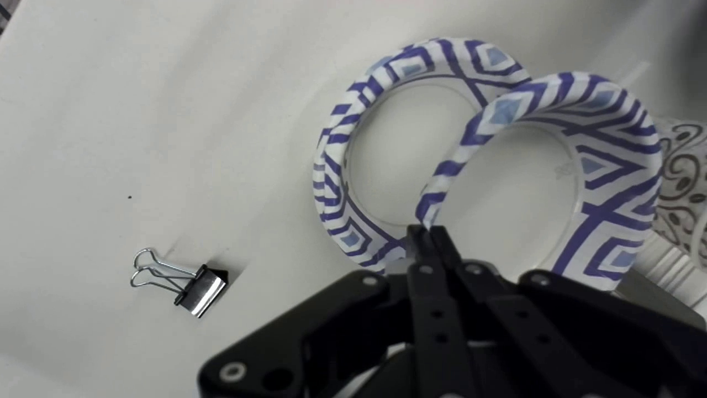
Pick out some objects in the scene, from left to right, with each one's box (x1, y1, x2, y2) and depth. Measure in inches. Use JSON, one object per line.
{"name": "black binder clip", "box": [130, 248, 228, 318], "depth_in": 10.5}
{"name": "brown patterned paper cup", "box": [653, 117, 707, 270], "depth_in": 9.0}

